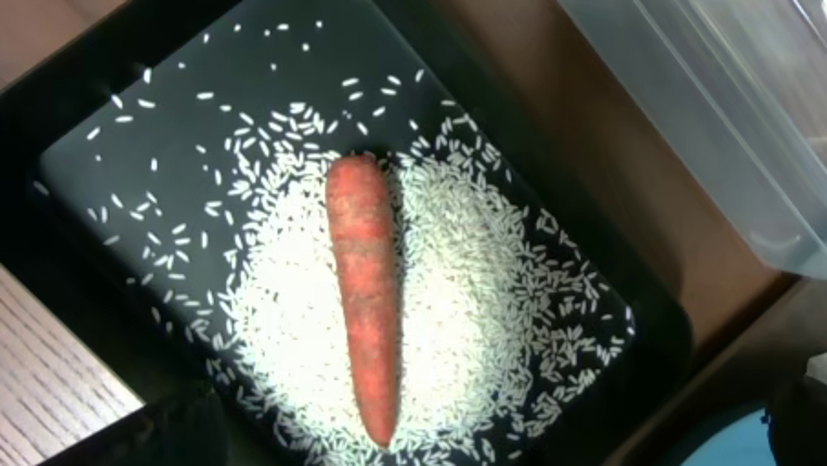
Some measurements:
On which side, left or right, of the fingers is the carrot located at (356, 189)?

left

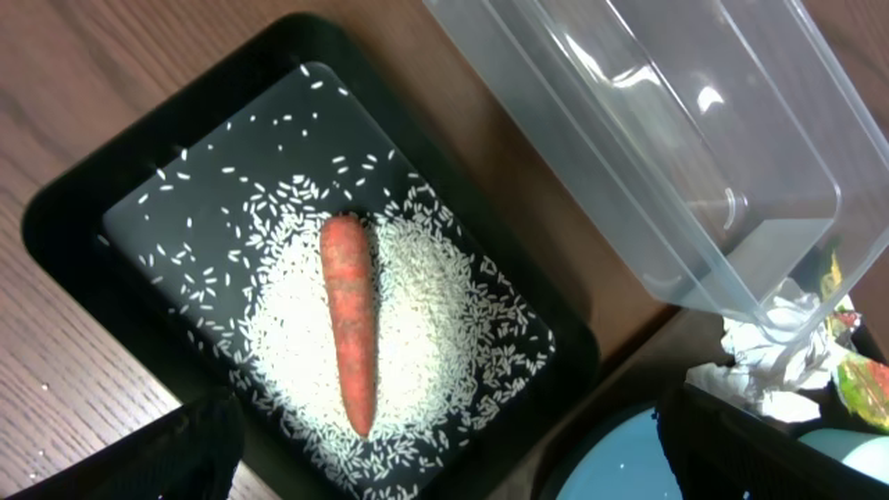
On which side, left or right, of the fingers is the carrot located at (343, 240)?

left

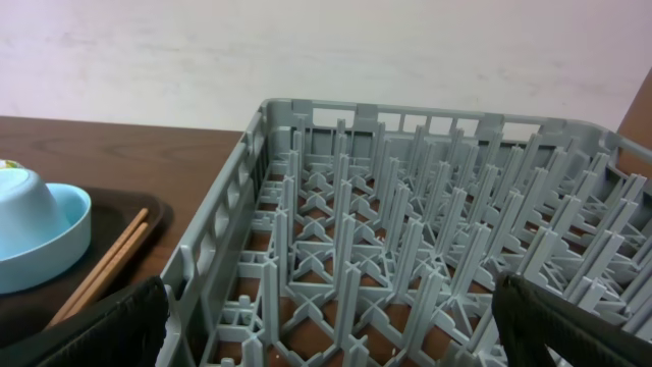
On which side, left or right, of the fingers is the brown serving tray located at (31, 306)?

left

